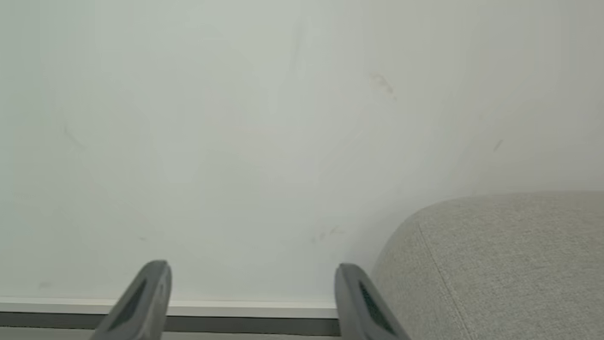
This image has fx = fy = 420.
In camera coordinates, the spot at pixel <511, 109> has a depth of 57.4cm.
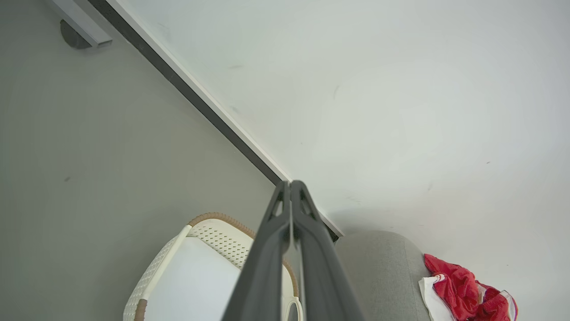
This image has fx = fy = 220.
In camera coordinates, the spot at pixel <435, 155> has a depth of 60.0cm.
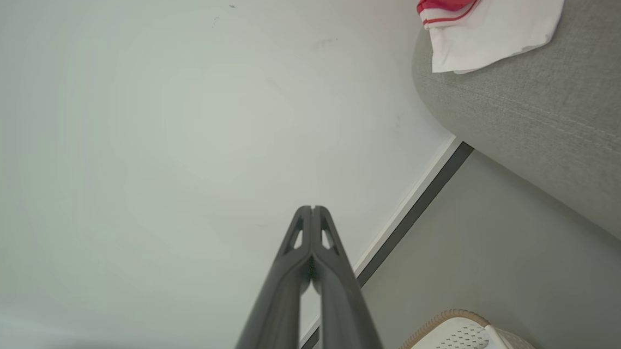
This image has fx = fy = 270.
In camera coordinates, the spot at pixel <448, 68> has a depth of 27.3cm.
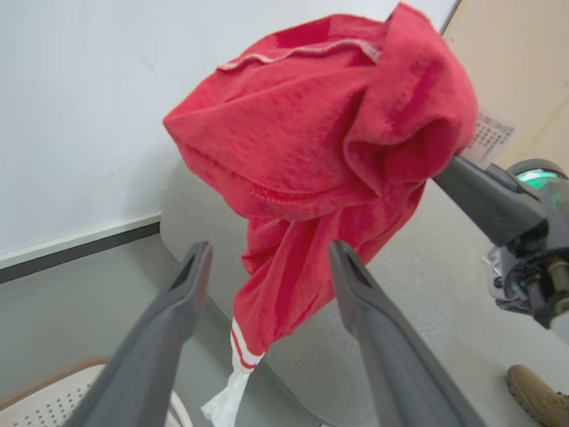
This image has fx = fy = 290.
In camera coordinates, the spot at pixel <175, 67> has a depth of 57.0cm.
